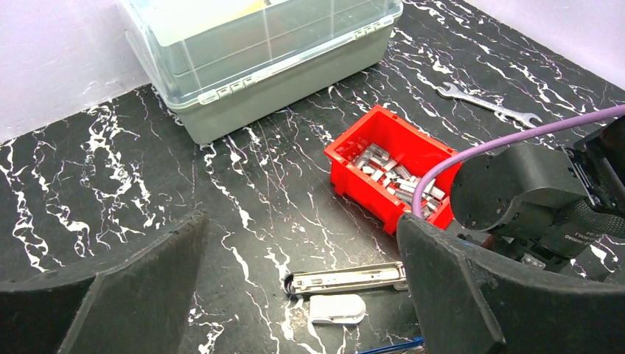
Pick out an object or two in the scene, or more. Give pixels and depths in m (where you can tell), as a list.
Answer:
- purple cable (472, 151)
- beige stapler (345, 280): 0.386 m
- red bin (361, 193): 0.436 m
- wrench (488, 103): 0.574 m

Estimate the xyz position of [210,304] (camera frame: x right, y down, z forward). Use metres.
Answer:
(-0.119, 0.155, 0.394)

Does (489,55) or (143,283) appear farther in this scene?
(489,55)

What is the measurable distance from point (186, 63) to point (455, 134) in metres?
0.434

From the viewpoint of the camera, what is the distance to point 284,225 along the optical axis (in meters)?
0.450

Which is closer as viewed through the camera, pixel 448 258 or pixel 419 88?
pixel 448 258

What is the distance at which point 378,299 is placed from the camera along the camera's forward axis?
39.6 cm

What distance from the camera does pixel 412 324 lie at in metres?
0.381

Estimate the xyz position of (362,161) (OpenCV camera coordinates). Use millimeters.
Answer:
(87, -28, 494)

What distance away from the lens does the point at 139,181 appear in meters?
0.491

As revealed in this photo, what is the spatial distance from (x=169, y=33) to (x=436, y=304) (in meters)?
0.402

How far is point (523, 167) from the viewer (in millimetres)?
205

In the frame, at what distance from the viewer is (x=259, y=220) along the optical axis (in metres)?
0.455

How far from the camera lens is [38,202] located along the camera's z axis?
1.547 feet

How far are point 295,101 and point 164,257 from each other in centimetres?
49.7

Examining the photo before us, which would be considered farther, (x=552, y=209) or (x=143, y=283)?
(x=552, y=209)

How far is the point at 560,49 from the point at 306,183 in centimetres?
63.1

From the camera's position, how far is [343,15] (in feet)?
1.583
